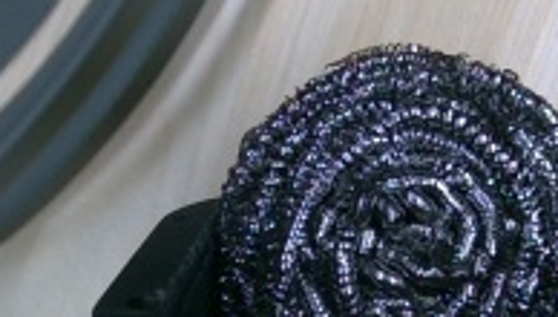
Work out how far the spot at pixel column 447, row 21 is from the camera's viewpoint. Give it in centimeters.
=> 16.9 centimetres.
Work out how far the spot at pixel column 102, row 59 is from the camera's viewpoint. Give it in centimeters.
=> 14.5 centimetres.
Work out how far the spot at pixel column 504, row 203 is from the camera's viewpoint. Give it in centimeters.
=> 8.1 centimetres.
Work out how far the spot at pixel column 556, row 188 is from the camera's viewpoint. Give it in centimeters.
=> 8.2 centimetres.
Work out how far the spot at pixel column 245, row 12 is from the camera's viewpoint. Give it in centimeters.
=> 17.6 centimetres.
